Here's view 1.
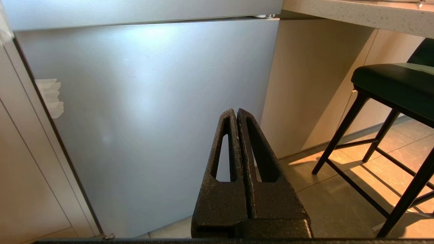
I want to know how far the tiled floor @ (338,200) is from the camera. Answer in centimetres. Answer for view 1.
Roughly 109.9 cm.
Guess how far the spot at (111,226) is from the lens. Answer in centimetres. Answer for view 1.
Roughly 76.4 cm.
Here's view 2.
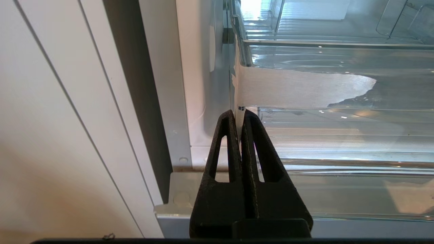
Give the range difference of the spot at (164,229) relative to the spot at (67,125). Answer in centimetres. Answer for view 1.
Roughly 37.1 cm.
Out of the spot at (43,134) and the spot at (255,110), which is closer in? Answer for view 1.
The spot at (43,134).
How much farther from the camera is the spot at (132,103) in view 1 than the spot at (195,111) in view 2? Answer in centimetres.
32.9 cm.
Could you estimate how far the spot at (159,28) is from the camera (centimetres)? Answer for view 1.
Roughly 50.9 cm.
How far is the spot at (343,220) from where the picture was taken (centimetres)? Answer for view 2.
Roughly 25.4 cm.
